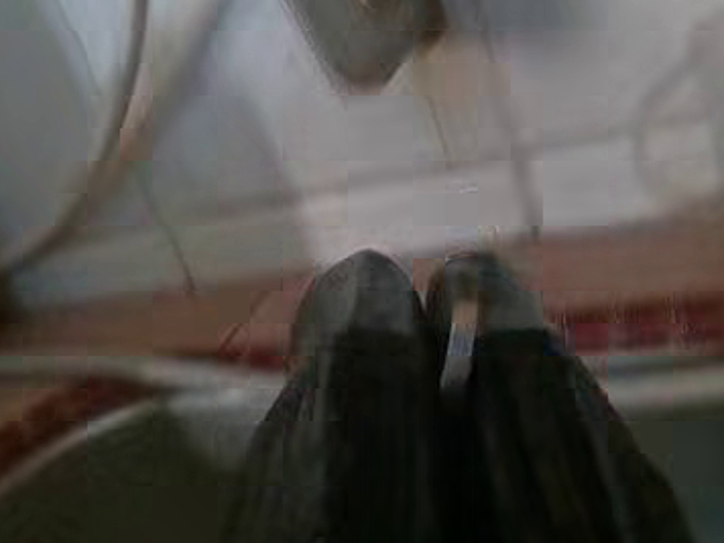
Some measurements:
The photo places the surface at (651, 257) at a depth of 0.300 m.
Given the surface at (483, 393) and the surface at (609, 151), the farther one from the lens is the surface at (609, 151).
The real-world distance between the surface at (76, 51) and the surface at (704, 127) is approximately 0.274 m.
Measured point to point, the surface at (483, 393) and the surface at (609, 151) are 0.271 m apart.
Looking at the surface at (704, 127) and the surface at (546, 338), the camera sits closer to the surface at (546, 338).
